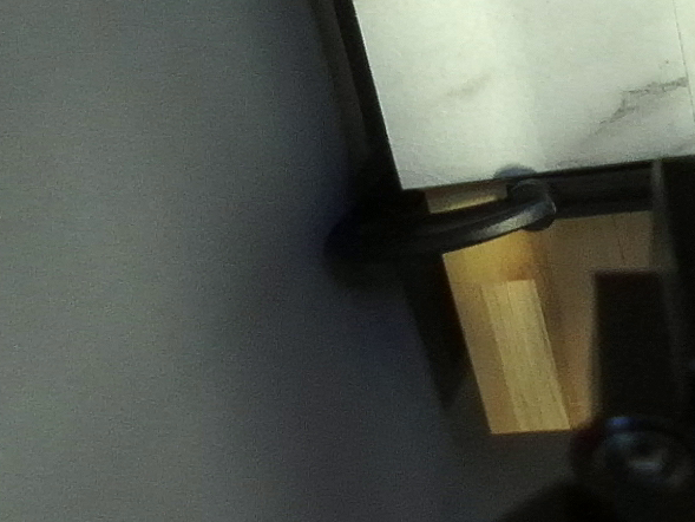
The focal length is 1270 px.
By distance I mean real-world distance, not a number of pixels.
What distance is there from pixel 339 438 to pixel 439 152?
0.153 m

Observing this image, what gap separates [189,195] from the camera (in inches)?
21.64

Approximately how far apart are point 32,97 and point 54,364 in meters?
0.093

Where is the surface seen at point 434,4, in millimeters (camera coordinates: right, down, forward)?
(43, -124, 616)

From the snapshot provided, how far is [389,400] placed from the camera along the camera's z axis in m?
0.709

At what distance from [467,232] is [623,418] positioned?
527mm

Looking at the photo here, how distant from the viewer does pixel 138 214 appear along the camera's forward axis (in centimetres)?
51.8

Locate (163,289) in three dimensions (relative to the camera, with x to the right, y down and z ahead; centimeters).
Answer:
(-7.2, 1.1, 53.0)

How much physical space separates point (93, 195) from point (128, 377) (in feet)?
0.230

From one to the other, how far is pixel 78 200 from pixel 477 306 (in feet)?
0.907

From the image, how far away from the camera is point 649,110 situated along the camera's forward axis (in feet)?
1.977

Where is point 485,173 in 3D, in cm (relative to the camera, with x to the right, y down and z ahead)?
(7.1, -4.5, 65.1)

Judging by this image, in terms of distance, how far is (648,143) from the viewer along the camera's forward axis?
611 millimetres

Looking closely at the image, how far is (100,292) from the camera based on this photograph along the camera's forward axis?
1.612 feet

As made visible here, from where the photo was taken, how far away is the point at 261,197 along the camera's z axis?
0.603 meters

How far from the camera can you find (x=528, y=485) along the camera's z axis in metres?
0.777

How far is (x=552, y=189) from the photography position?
635mm
